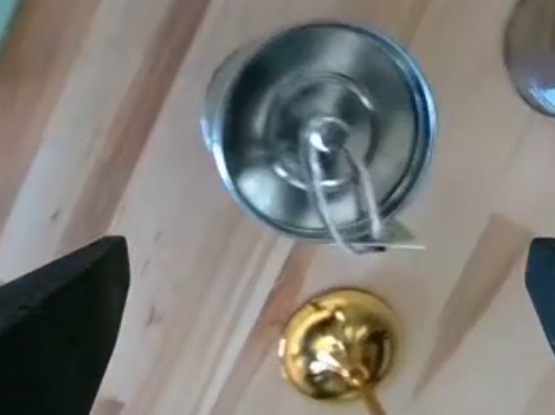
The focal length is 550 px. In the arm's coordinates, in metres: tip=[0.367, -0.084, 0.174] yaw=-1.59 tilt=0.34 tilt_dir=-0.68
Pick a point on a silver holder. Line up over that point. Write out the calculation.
Silver holder: at (320, 150)
Going straight down, the gripper lands at: (260, 215)
Gap right in the picture: about 0.020 m
Gap up in the picture: about 0.021 m
Picture right, in the arm's axes = (cos(yaw), sin(yaw)) = (cos(-1.59), sin(-1.59)) = (-0.019, -1.000)
Picture up, in the arm's axes = (-sin(yaw), cos(yaw)) = (1.000, -0.019)
Move = gap right * picture right + gap up * picture up = 0.020 * (-0.019, -1.000) + 0.021 * (1.000, -0.019) = (0.021, -0.020) m
Goal = tip + move = (0.367, -0.084) + (0.021, -0.020) = (0.388, -0.104) m
Distance to move = sqrt(0.021^2 + (-0.020)^2) = 0.029 m
Lined up before moving (within 0.02 m)? 0.029 >= 0.02, so no
